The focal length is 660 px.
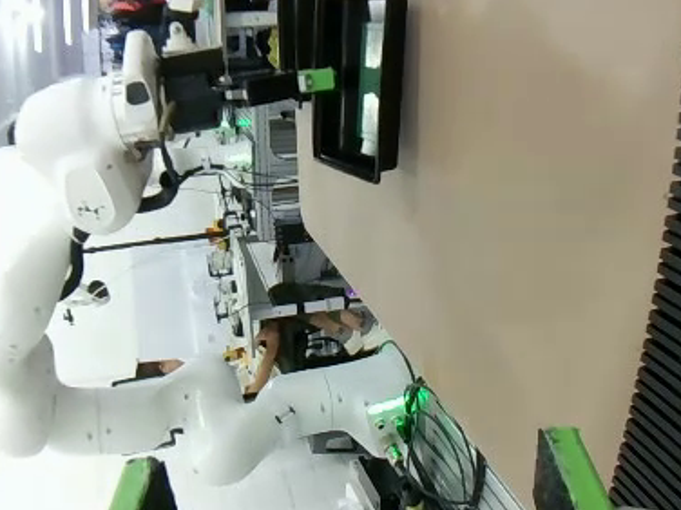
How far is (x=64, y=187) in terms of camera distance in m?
0.662

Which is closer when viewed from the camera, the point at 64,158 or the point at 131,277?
the point at 64,158

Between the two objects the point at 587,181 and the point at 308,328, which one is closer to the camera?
the point at 587,181

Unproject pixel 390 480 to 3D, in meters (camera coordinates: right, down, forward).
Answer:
(0.093, 0.435, 1.211)

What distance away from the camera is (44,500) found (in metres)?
3.381

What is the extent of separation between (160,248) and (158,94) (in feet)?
7.619

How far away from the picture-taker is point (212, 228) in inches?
114.95

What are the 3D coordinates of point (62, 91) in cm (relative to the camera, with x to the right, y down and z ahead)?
(-29.8, -17.6, 64.4)

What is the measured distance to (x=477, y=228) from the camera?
507mm

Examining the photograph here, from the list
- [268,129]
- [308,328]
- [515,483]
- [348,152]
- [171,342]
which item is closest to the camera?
[515,483]

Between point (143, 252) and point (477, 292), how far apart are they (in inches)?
100.64

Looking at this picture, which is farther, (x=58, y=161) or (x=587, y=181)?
(x=58, y=161)

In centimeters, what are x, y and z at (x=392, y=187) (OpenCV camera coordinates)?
(5.4, -7.2, 69.0)

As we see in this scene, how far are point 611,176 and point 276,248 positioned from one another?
2804mm

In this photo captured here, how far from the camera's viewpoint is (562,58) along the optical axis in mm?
366

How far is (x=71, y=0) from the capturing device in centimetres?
735.3

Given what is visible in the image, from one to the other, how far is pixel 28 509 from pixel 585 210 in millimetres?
3836

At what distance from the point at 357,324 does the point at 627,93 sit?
3061 millimetres

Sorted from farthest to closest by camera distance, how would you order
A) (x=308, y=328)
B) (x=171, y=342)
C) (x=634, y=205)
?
(x=308, y=328) > (x=171, y=342) > (x=634, y=205)

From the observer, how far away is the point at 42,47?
615.2 cm

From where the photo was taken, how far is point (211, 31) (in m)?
2.439

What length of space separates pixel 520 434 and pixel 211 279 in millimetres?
2536

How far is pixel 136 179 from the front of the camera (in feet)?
2.244
